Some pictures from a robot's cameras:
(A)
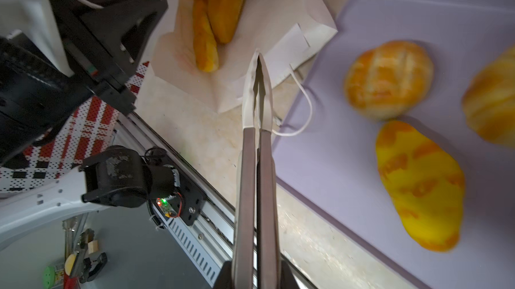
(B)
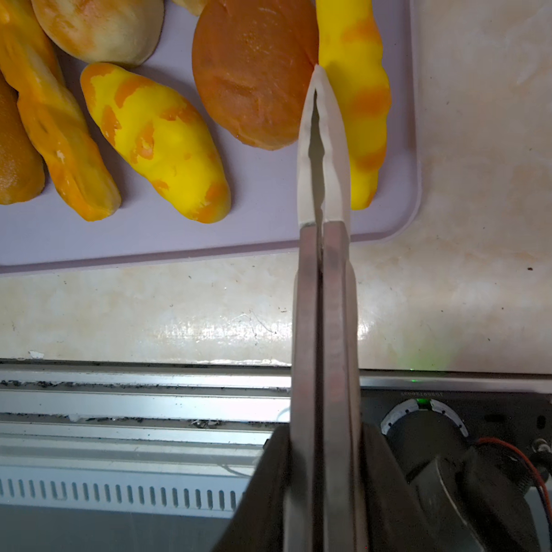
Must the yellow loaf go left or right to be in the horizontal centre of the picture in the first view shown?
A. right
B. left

B. left

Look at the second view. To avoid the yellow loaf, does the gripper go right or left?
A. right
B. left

A. right

